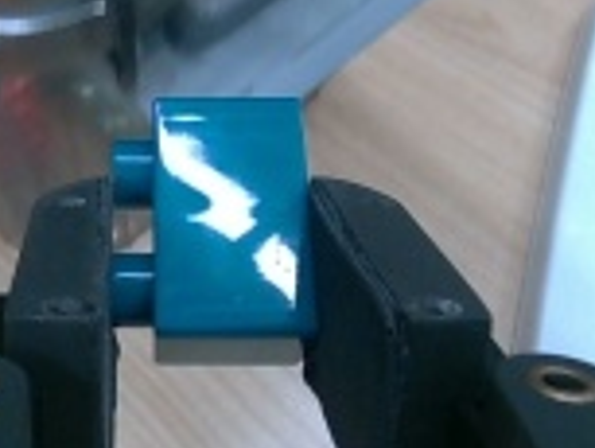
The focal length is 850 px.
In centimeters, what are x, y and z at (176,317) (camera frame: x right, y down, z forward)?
(-1.3, 1.0, 9.2)

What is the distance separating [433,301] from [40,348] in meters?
0.04

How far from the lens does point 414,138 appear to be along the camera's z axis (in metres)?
0.28

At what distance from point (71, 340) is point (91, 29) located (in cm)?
6.6

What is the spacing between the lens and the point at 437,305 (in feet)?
0.26

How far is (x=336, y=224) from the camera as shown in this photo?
0.306 ft

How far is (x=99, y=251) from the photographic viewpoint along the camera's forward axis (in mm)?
85

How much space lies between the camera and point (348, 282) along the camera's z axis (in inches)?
3.41

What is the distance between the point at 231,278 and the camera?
9.4cm

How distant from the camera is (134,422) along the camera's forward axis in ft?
0.73

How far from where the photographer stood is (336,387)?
0.295 ft

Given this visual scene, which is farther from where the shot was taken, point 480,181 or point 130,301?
point 480,181

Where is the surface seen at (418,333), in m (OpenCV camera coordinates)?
(0.010, 0.009, 0.076)

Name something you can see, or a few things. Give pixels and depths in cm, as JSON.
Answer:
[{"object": "teal brick", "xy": [223, 235], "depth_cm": 9.6}]

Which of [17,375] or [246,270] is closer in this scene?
[17,375]

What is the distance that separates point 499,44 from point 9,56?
0.21 metres

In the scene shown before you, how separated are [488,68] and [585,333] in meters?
0.10

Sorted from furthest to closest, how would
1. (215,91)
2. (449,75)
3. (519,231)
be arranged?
(449,75) > (519,231) > (215,91)
